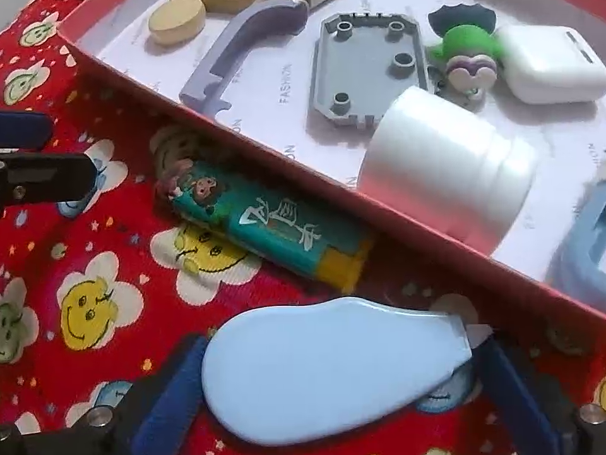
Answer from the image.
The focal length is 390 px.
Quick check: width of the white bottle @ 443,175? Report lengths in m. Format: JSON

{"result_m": 0.042}

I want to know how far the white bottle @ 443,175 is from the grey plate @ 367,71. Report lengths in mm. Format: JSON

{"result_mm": 78}

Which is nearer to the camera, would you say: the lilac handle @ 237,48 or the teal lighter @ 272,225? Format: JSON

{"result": "teal lighter"}

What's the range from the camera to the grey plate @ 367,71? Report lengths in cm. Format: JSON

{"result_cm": 15.1}

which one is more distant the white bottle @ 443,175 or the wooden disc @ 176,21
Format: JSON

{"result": "wooden disc"}

